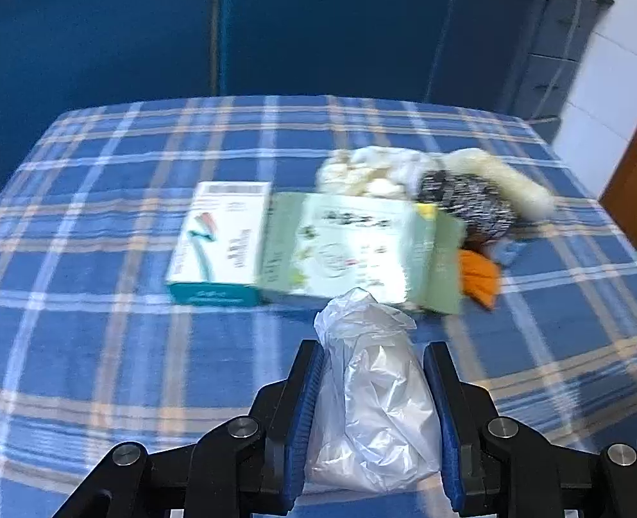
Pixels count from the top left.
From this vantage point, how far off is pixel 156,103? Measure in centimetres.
38.4cm

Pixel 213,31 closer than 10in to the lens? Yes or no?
no

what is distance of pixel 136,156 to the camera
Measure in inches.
12.2in

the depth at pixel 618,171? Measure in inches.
41.7in

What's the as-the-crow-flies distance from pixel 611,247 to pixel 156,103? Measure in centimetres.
46.9cm

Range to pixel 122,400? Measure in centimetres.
16.9cm

